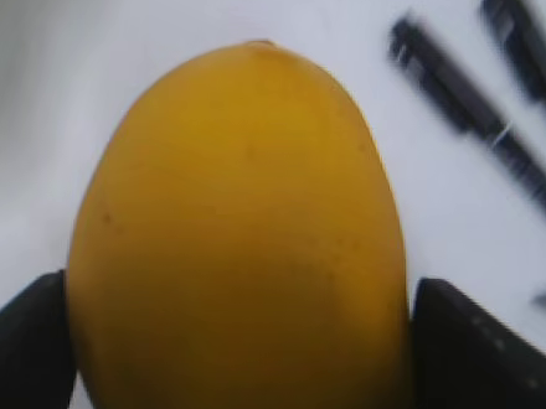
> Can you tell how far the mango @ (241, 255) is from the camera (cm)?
around 9.0 cm
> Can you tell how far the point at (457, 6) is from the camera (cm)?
around 20.6 cm
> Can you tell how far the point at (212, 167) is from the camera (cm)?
around 9.2 cm
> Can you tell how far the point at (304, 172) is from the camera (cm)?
around 9.5 cm
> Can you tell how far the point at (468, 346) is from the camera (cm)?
around 9.8 cm
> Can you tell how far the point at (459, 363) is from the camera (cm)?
around 10.1 cm
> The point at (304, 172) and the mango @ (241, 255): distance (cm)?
around 1.6 cm
